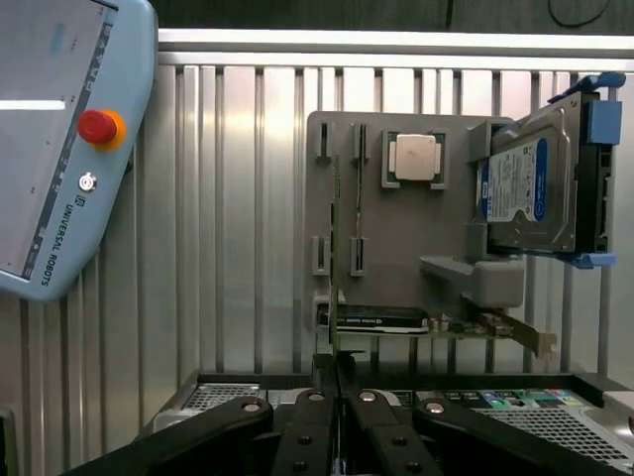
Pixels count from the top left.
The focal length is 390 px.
For point (433,438) versus point (103,186), the deeper object is point (103,186).
The depth of the teach pendant at (58,150) is 35.4 cm.
The upright expansion card at (395,319) sits 31.8 cm from the camera.
In this photo, of point (598,218) and point (581,297), the one closer to the camera is point (598,218).
